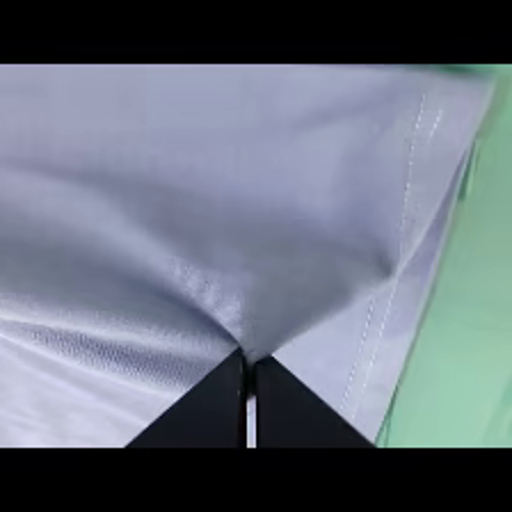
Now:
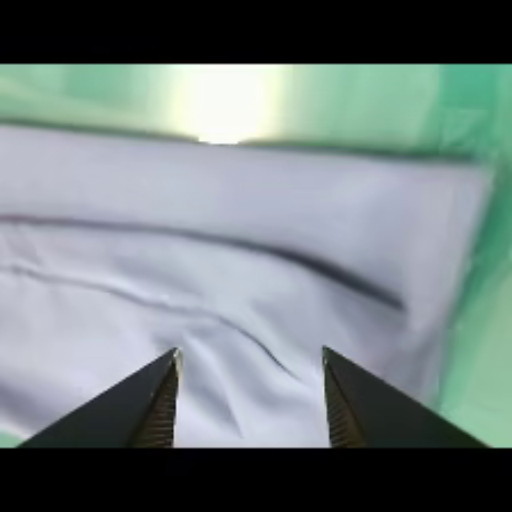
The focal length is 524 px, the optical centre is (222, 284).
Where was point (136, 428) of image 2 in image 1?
on the gripper
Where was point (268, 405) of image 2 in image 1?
hidden
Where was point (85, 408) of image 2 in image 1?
on the gripper
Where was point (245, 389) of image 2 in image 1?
hidden
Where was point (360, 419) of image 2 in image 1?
on the gripper
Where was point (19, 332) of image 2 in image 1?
out of view
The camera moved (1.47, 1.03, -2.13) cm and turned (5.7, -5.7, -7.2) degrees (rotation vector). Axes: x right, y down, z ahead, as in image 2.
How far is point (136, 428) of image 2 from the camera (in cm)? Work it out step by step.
In image 1: it moves with the camera, so can't triangulate
Depth ~ 12.3 cm
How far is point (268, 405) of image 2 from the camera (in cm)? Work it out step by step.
In image 1: hidden, so can't triangulate
Depth ~ 30.4 cm
